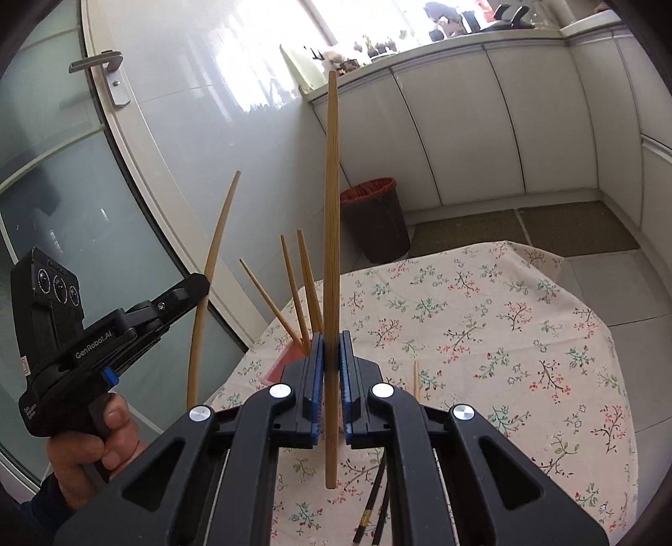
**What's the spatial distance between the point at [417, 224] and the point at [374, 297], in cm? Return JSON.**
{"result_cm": 84.5}

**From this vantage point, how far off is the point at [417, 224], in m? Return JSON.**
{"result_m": 1.179}

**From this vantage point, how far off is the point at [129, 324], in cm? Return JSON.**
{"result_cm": 10.9}

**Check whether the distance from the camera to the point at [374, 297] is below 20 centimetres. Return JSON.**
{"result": false}

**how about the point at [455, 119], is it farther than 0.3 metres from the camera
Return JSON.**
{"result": true}

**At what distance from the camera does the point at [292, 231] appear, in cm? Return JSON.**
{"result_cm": 85.1}

